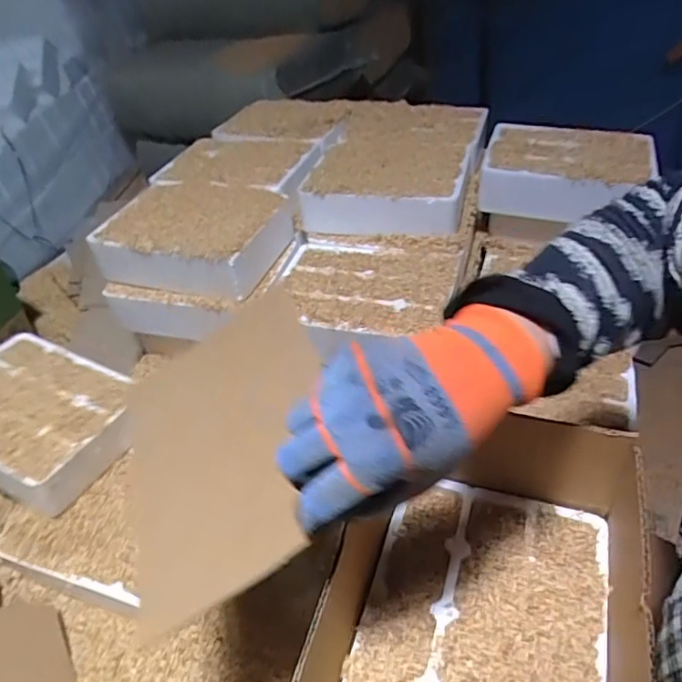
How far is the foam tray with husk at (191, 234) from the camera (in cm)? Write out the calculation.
Edge pixels: (89, 235), (280, 256)
True span: about 28.5 cm
Apparent span = sqrt((280 - 89)^2 + (256 - 235)^2) = 192 px
Focal length: about 550 px
Distance = focal length * true span / apparent span = 550 * 28.5 / 192 = 81.6 cm
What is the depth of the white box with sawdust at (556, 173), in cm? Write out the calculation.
Edge pixels: (482, 160), (657, 173)
True span: about 27.4 cm
Apparent span = sqrt((657 - 482)^2 + (173 - 160)^2) = 175 px
Distance = focal length * true span / apparent span = 550 * 27.4 / 175 = 86.1 cm
